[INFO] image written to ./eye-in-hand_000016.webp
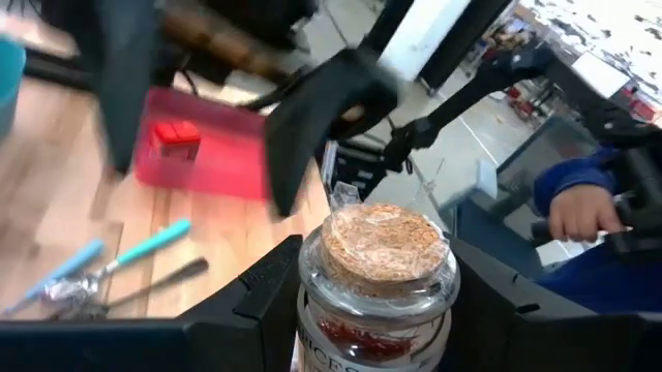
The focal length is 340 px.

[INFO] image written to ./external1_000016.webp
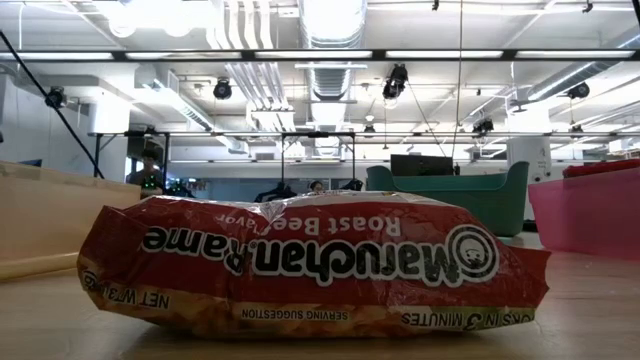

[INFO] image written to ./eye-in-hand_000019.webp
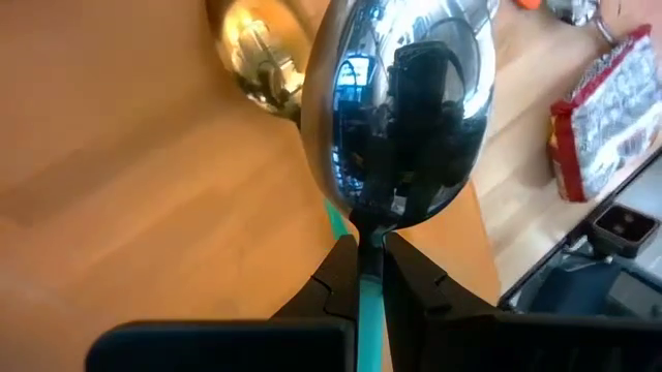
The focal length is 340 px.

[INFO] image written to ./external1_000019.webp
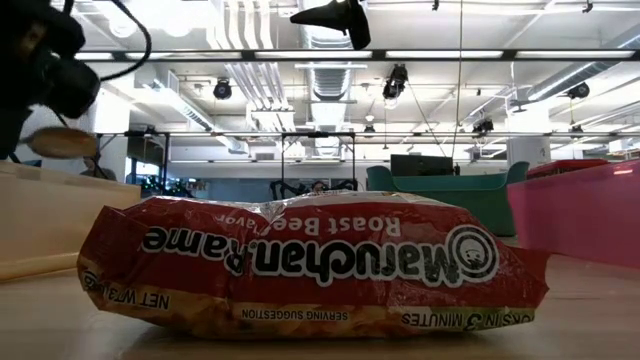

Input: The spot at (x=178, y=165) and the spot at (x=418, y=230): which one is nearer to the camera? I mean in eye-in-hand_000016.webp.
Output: spot at (x=418, y=230)
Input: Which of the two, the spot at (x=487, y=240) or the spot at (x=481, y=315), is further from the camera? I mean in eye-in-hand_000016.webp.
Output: spot at (x=487, y=240)
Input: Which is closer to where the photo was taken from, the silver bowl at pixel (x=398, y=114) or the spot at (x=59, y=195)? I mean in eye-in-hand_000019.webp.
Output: silver bowl at pixel (x=398, y=114)
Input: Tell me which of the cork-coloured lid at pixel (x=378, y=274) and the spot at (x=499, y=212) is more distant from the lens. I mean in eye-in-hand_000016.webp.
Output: spot at (x=499, y=212)
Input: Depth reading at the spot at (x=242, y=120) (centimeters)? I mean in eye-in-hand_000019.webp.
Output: 15.8
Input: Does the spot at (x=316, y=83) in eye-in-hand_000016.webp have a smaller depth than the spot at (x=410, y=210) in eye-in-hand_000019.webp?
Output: Nope
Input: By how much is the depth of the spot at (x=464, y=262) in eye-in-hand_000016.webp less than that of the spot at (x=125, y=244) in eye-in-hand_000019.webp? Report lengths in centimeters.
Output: 6.9
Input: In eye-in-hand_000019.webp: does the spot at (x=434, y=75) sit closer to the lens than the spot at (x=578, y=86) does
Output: Yep
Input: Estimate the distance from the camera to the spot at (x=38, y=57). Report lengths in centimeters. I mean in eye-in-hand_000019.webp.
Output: 11.7
